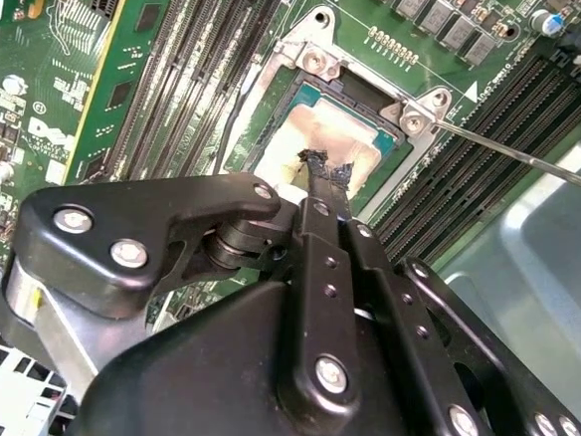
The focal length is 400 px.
* **the green motherboard near (x=30, y=95) depth estimate:** 157 millimeters
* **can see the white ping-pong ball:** N
